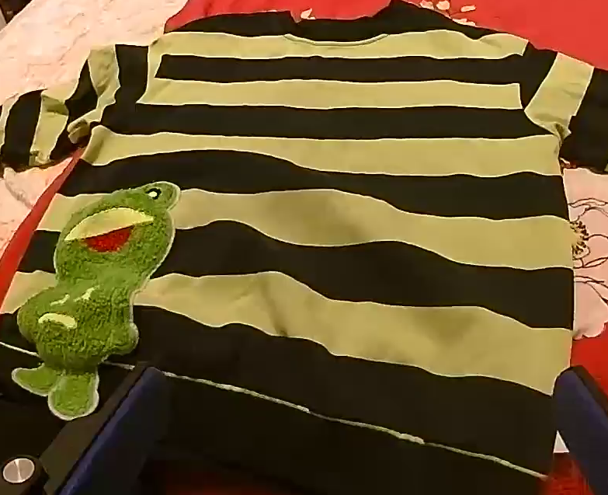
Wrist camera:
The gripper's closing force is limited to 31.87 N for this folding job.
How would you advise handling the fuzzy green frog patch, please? Please avoid pulling on its edges, so that it doesn't come loose or fray.
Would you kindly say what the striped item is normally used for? It is normally worn as clothing on the upper body.
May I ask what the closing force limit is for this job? 31.87 N
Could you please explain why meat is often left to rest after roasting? Resting helps the meat keep more of its juices when it is sliced.
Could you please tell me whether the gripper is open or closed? It is open.
the depth at the small black-and-green striped sweater at (333,186)? In centimetres, please. Round it. Tell me briefly. That's 35cm.
